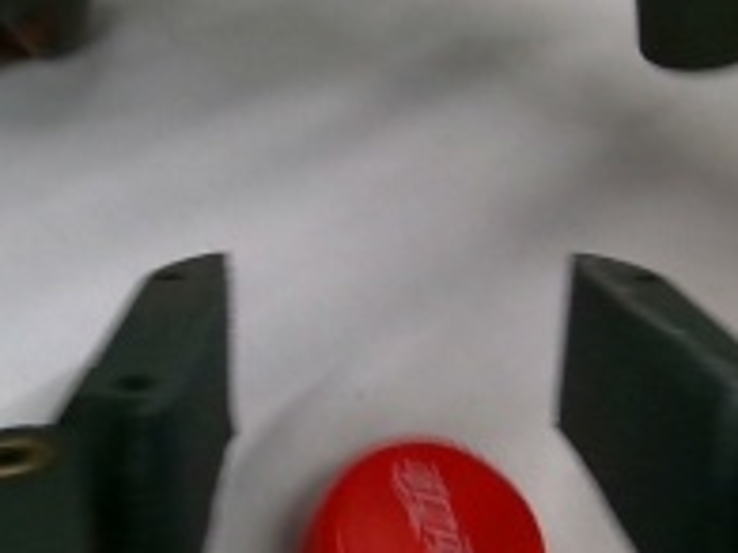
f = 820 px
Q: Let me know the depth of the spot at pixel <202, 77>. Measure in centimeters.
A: 15.9 centimeters
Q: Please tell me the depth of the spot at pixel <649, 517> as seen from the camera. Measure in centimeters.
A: 8.5 centimeters
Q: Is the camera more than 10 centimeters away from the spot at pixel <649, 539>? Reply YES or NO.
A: NO
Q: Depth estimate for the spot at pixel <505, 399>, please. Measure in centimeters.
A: 13.1 centimeters
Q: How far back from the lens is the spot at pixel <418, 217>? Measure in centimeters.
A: 14.9 centimeters
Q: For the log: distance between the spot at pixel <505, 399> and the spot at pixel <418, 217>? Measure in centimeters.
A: 3.7 centimeters
